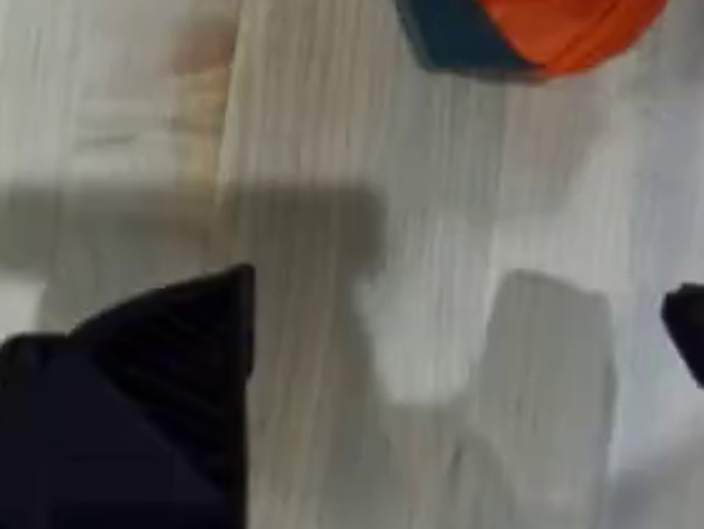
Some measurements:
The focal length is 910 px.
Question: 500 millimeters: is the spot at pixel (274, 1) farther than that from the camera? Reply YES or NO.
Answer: NO

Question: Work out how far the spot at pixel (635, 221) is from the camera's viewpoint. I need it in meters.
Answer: 0.314 meters

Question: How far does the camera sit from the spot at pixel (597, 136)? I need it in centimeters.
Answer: 31.2 centimeters

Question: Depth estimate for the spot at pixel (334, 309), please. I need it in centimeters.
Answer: 29.2 centimeters

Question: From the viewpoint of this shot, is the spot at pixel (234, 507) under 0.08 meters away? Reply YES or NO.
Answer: NO

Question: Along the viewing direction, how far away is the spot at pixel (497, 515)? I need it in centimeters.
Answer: 30.3 centimeters

